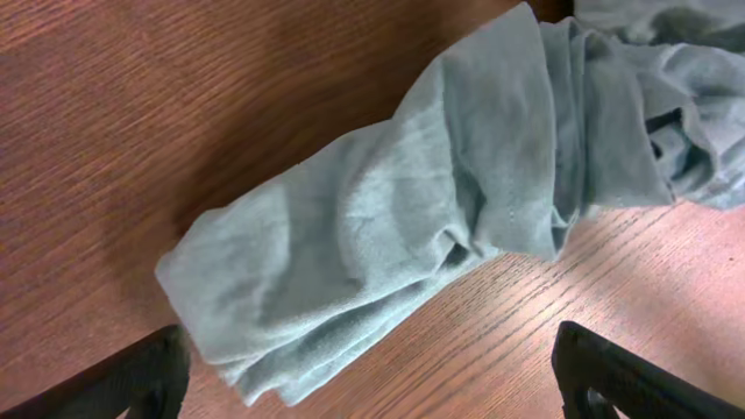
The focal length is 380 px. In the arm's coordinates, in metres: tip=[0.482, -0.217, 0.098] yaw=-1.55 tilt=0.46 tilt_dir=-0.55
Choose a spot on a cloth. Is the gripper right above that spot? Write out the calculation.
Cloth: at (304, 298)
Going straight down, the gripper lands at: (329, 277)
Offset right in the image ≈ -0.010 m
Offset up in the image ≈ -0.009 m
Image right, in the arm's axes = (cos(yaw), sin(yaw)) = (cos(-1.55), sin(-1.55)) = (0.021, -1.000)
Image up, in the arm's axes = (-sin(yaw), cos(yaw)) = (1.000, 0.021)
Move = offset right × image right + offset up × image up = -0.010 × (0.021, -1.000) + (-0.009) × (1.000, 0.021) = (-0.009, 0.010) m
Goal = tip + move = (0.482, -0.217) + (-0.009, 0.010) = (0.473, -0.207) m
Distance to move = √((-0.009)² + 0.010²) = 0.013 m
Lined up (within 0.02 m)? 0.013 < 0.02, so yes
